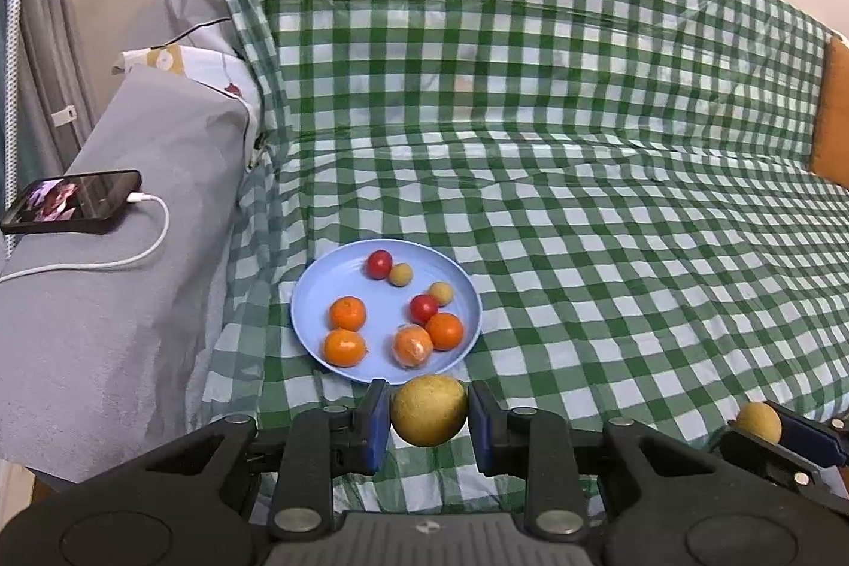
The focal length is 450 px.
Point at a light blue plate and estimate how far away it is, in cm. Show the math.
Location: (335, 275)
Opposite edges: (290, 305), (481, 317)
Span in pixels = sqrt((481 - 290)^2 + (317 - 305)^2) = 191 px
Actual span: about 19.4 cm
Distance = focal length * actual span / span in pixels = 450 * 19.4 / 191 = 45.7 cm
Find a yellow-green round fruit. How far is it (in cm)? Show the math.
Location: (428, 408)
Opposite edges: (428, 375), (428, 447)
Span in pixels = 447 - 375 = 72 px
Actual span: about 2.3 cm
Distance = focal length * actual span / span in pixels = 450 * 2.3 / 72 = 14.4 cm
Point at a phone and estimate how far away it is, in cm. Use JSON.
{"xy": [72, 202], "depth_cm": 29.4}
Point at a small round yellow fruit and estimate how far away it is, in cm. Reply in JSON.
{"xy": [442, 291], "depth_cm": 47.1}
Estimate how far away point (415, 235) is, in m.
0.564
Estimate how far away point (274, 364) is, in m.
0.400
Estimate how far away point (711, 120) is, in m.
0.798
